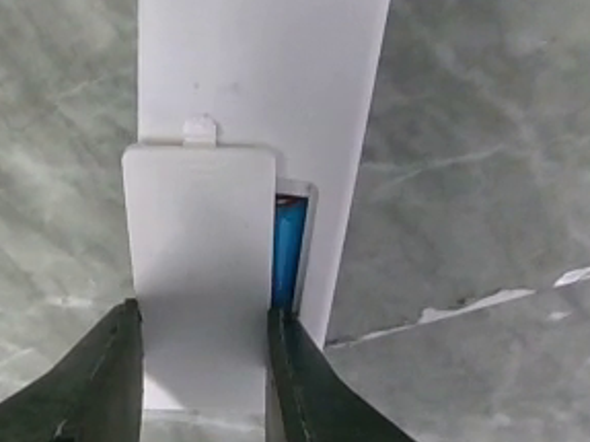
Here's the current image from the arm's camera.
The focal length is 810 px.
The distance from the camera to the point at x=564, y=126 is 14.3 centimetres.
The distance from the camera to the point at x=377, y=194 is 15.5 centimetres.
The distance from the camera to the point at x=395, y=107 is 14.4 centimetres.
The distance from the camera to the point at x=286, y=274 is 14.1 centimetres.
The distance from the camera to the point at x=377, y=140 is 14.8 centimetres.
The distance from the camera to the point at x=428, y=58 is 13.9 centimetres.
